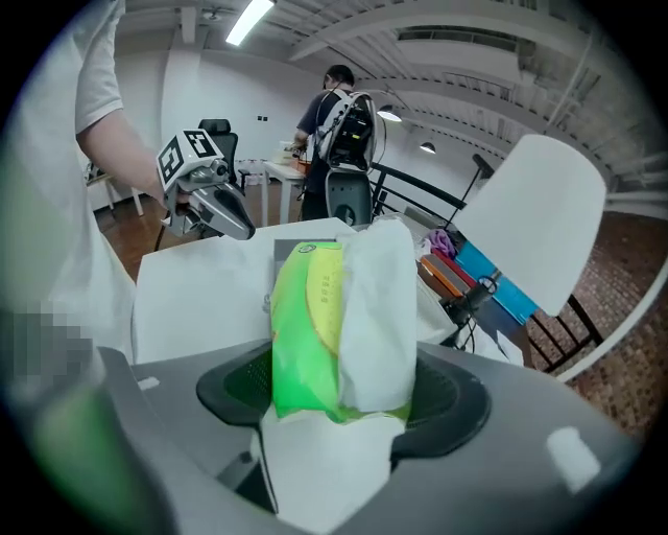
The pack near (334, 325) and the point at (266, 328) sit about 191 millimeters from each other.
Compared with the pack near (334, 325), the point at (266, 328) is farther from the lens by 146 millimeters.
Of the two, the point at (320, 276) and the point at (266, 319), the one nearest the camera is the point at (320, 276).
